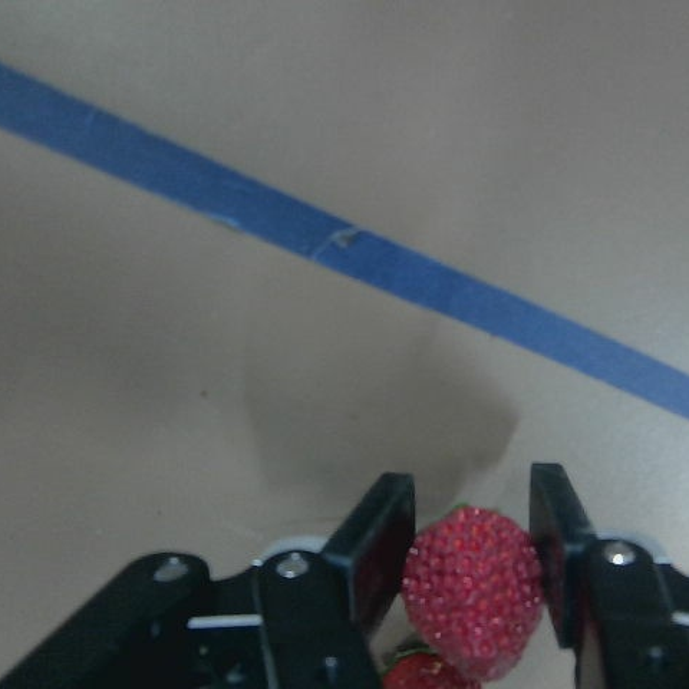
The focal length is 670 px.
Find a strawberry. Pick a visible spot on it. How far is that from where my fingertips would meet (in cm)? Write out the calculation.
Where the fingertips would meet: pixel (466, 505), depth ≈ 15.9 cm
Strawberry: pixel (472, 583), depth ≈ 12.9 cm
Ahead = object depth − fingertip depth = 12.9 − 15.9 = -3.0 cm
Right of the fingertips ≈ -0.1 cm
Down from the fingertips ≈ 0.8 cm
Total distance = √(ahead² + right² + down²) = √((-3.0)² + (-0.1)² + 0.8²) = 3.1 cm
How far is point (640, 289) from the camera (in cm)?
13.3
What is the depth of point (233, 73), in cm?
10.3
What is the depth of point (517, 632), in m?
0.129
